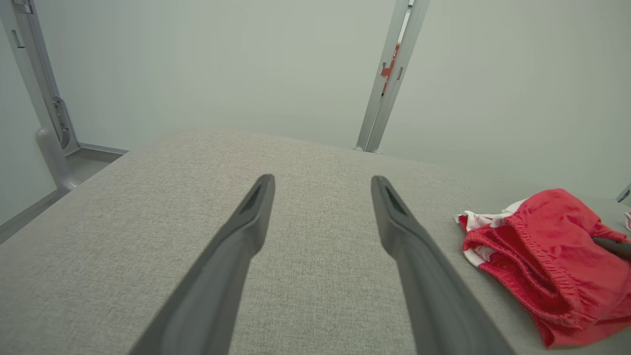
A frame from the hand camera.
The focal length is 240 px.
Depth estimate for the spot at pixel (103, 299), please. [mm] A rough figure will do. Answer in a sentence.
I'd estimate 177 millimeters.
Please tell me the depth of the spot at pixel (319, 327) as seen from the camera. [mm] A rough figure will do. Tell me briefly.
Somewhere near 186 millimeters.
Need depth of the spot at pixel (525, 61) from the camera. [mm] A rough figure will do. Tell me briefly.
Estimated at 636 millimeters.
Which one is deeper in the image, the spot at pixel (549, 248) or the spot at pixel (432, 40)? Answer in a sentence.
The spot at pixel (432, 40) is more distant.
How much distance separates the camera from the spot at pixel (493, 42)? [mm] A rough figure will do. Answer in a sentence.
It's 621 millimeters away.
Find the distance between the spot at pixel (401, 13) and the camera. [mm] A rough figure will do. Tell me briefly.
606 millimeters from the camera.
